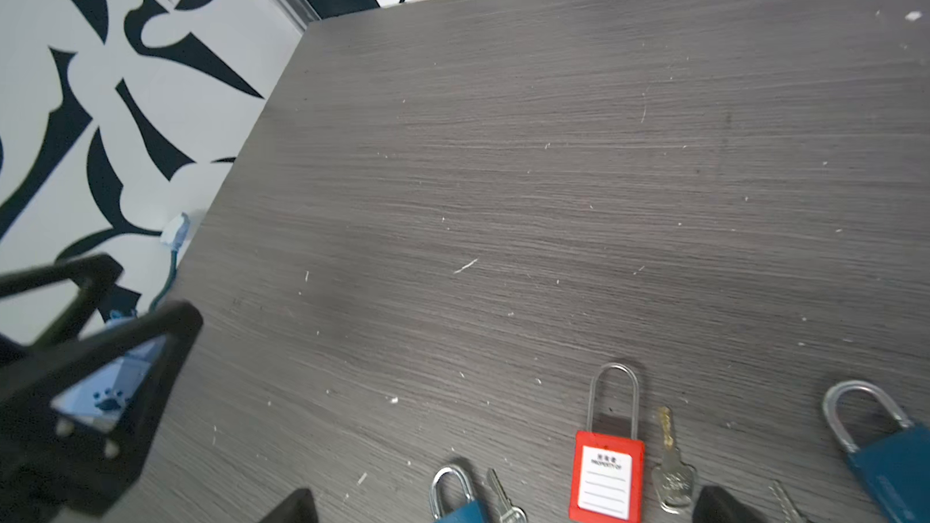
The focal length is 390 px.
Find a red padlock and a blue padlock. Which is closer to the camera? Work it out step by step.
Red padlock: at (609, 461), depth ~ 22.0 cm
Blue padlock: at (915, 480), depth ~ 17.6 cm
Depths: 17.6 < 22.0
Answer: blue padlock
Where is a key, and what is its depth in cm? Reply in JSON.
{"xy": [674, 475], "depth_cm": 22.1}
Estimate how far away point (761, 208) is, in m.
0.259
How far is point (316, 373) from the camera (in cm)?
35.2
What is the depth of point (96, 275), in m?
0.235
